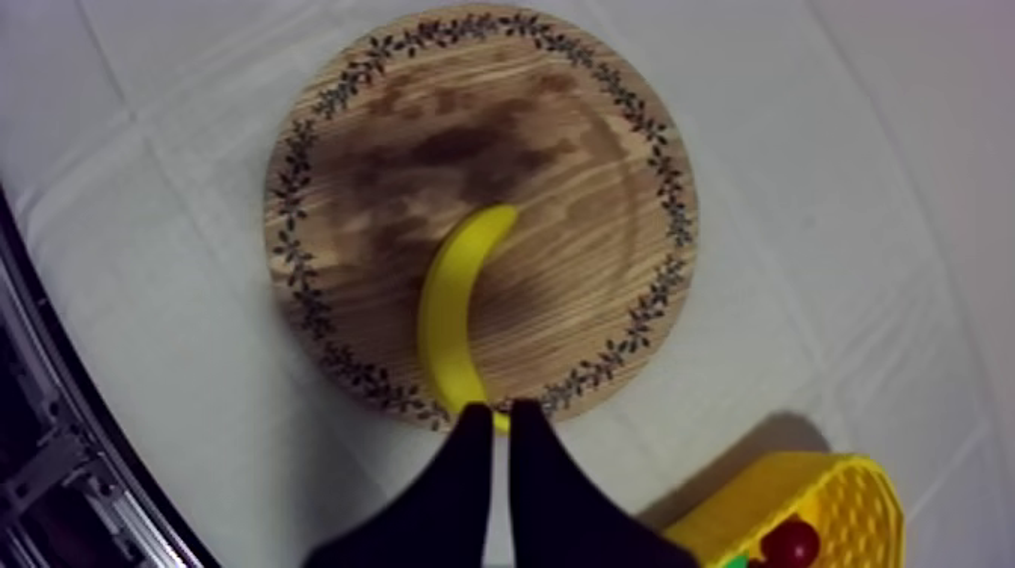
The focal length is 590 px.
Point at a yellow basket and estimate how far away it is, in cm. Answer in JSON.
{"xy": [721, 523], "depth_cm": 36.0}
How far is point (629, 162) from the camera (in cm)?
40.7
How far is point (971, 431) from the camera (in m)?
0.491
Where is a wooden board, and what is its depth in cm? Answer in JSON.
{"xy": [478, 109], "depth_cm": 39.3}
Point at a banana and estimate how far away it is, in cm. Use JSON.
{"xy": [470, 243], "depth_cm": 35.9}
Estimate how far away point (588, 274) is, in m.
0.404
